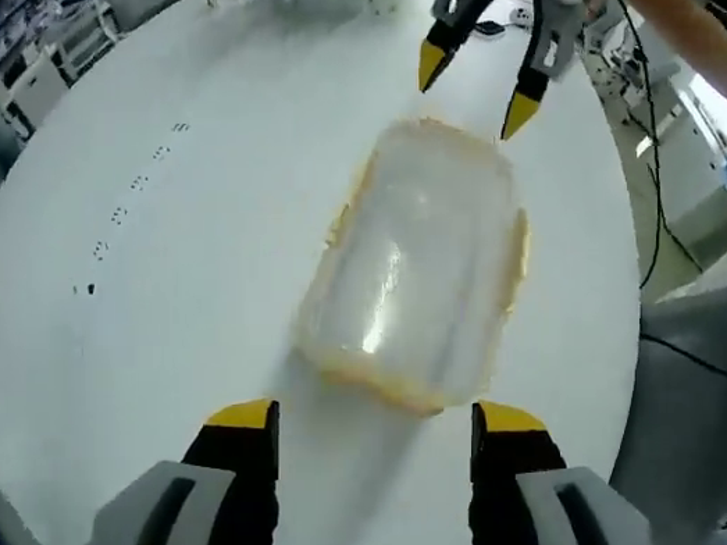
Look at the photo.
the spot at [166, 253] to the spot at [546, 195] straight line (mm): 388
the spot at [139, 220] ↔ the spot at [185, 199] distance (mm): 58
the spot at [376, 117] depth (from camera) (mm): 284
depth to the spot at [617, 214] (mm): 278
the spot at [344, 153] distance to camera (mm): 264
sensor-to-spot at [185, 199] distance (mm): 238
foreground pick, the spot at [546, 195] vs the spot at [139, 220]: spot at [139, 220]
